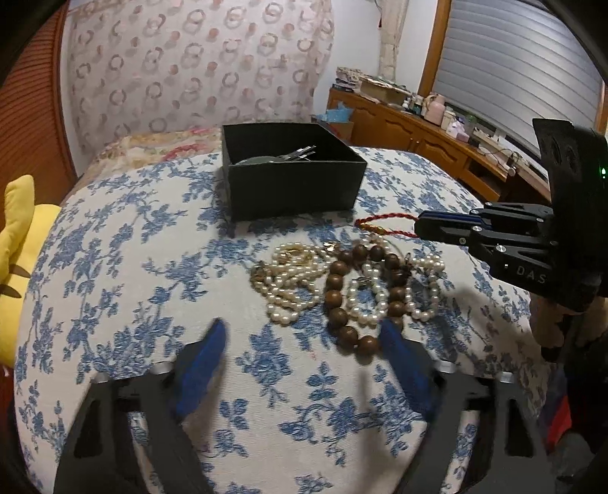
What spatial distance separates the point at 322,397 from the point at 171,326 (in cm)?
10.5

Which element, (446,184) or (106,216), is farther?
(446,184)

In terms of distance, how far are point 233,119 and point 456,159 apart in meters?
1.779

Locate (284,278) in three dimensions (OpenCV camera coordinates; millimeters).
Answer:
(-14, 14, 163)

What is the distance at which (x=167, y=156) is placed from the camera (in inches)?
35.04

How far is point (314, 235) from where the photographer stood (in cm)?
20.8

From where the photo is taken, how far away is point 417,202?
0.939ft

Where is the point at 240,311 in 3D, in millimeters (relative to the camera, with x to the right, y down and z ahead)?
(-42, 35, 149)

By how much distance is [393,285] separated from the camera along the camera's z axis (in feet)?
0.577

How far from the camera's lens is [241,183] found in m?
0.177

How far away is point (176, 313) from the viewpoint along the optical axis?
138 mm

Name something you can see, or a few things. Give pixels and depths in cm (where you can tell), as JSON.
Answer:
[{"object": "yellow plush toy", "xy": [19, 236]}, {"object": "wooden bead bracelet", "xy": [334, 298]}, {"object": "black box", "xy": [293, 171], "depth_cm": 18.5}, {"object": "flowered bedspread", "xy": [133, 266], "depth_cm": 15.6}]

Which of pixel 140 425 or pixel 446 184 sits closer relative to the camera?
pixel 140 425

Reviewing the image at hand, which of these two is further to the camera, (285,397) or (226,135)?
(226,135)

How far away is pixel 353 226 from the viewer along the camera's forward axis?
227mm

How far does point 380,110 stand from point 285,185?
1.754 meters

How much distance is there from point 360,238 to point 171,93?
2030 millimetres

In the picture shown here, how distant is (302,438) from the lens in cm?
10.0
